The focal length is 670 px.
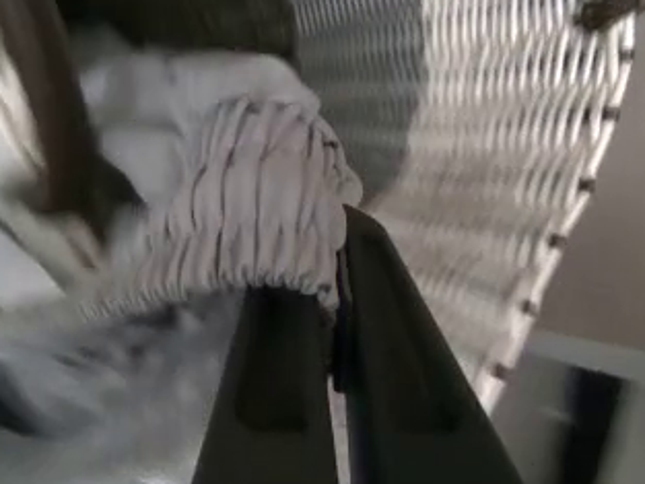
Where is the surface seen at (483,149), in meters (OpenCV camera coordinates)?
(0.092, -0.053, 0.395)

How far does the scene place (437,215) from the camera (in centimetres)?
40.5

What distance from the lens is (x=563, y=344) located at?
3.040ft

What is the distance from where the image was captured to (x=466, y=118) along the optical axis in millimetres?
410

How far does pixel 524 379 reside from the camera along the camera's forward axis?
1.034 m

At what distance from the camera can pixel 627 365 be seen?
86.0 cm

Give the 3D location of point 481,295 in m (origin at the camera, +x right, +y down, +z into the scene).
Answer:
(0.082, 0.028, 0.357)

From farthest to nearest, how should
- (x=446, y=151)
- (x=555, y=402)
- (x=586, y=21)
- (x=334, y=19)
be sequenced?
(x=555, y=402) → (x=334, y=19) → (x=446, y=151) → (x=586, y=21)

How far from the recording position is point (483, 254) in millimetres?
367

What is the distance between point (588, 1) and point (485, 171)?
0.329 ft

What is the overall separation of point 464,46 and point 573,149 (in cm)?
10.6

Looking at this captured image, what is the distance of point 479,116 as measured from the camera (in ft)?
1.323

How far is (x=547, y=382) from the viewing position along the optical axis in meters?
1.061

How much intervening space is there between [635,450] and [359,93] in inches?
30.35

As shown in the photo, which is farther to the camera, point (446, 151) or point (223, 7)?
point (223, 7)

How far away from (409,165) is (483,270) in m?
0.104

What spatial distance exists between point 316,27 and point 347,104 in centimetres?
6.9

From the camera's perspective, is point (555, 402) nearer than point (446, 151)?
No

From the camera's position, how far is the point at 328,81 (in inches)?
20.12

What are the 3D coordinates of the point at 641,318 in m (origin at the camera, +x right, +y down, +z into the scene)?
(0.392, 0.094, 0.857)

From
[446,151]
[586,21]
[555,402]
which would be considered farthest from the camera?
[555,402]

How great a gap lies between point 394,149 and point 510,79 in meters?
0.092
